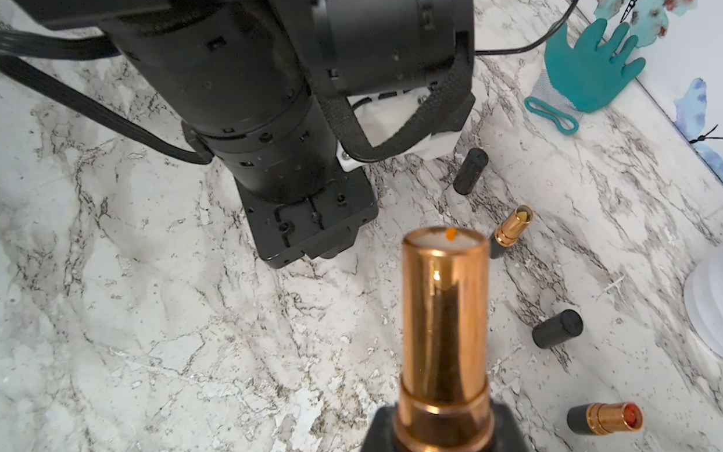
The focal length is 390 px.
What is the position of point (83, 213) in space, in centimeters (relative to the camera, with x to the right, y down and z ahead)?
(-19.9, -0.9, 32.8)

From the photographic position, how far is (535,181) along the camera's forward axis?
382 mm

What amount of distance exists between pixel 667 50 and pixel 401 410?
1.995ft

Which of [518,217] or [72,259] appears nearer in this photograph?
[518,217]

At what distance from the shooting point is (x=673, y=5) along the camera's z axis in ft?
1.414

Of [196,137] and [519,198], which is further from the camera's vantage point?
[519,198]

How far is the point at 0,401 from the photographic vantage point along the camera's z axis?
0.907 feet

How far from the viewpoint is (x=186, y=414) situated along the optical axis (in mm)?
278

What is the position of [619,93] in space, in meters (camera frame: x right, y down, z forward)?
(0.336, -0.161, 0.453)

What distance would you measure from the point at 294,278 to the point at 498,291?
17.1cm

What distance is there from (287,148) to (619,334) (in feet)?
1.067

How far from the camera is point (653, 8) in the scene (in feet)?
1.487

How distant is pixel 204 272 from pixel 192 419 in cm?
9.2

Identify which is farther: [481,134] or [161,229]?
[481,134]

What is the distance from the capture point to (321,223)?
0.208 metres

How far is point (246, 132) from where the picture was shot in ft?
0.524

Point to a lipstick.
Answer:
[444, 321]

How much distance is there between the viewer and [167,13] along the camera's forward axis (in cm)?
11.5
